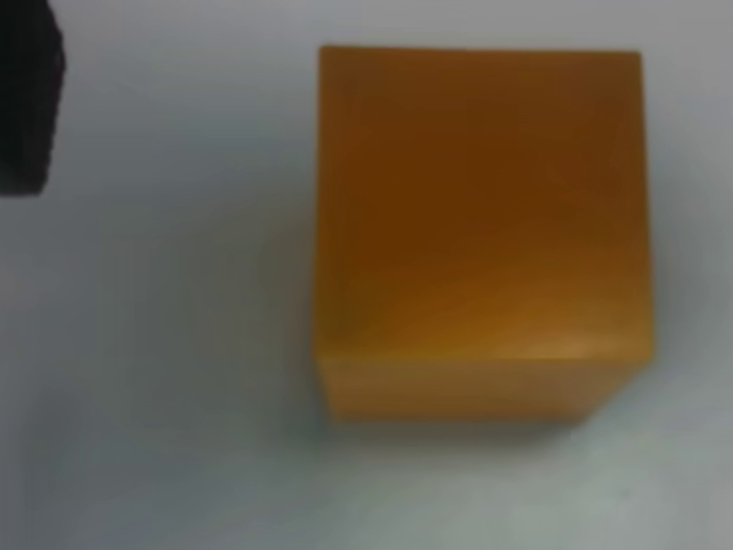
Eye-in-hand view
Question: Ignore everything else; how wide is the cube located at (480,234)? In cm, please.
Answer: 4.0 centimetres

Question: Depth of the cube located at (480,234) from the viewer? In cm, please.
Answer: 11.8 centimetres

